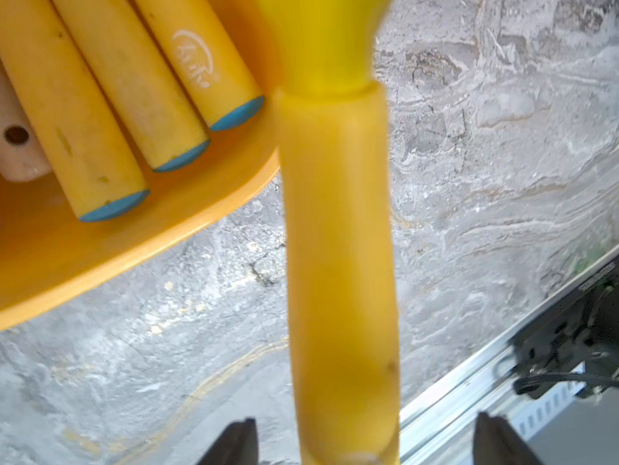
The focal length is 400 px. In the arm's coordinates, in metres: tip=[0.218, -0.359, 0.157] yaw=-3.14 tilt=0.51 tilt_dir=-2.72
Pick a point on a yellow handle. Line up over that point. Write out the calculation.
Yellow handle: at (145, 94)
Where the gripper would land: (365, 433)
Offset right in the image ≈ -0.037 m
Offset up in the image ≈ 0.071 m
Image right, in the arm's axes = (cos(yaw), sin(yaw)) = (cos(-3.14), sin(-3.14)) = (-1.000, -0.002)
Image up, in the arm's axes = (-sin(yaw), cos(yaw)) = (0.002, -1.000)
Move = offset right × image right + offset up × image up = -0.037 × (-1.000, -0.002) + 0.071 × (0.002, -1.000) = (0.037, -0.071) m
New position = tip + move = (0.218, -0.359) + (0.037, -0.071) = (0.255, -0.430) m
Length of the move = √(0.037² + (-0.071)²) = 0.080 m
Lined up to begin with (within 0.02 m)? 0.080 ≥ 0.02, so no
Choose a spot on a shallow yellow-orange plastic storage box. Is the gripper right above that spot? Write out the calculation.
Shallow yellow-orange plastic storage box: at (41, 240)
Where the gripper would land: (365, 433)
Offset right in the image ≈ -0.081 m
Offset up in the image ≈ 0.020 m
Image right, in the arm's axes = (cos(yaw), sin(yaw)) = (cos(-3.14), sin(-3.14)) = (-1.000, -0.002)
Image up, in the arm's axes = (-sin(yaw), cos(yaw)) = (0.002, -1.000)
Move = offset right × image right + offset up × image up = -0.081 × (-1.000, -0.002) + 0.020 × (0.002, -1.000) = (0.081, -0.020) m
New position = tip + move = (0.218, -0.359) + (0.081, -0.020) = (0.299, -0.379) m
Length of the move = √(0.081² + (-0.020)²) = 0.083 m
Lined up (within 0.02 m)? 0.083 ≥ 0.02, so no
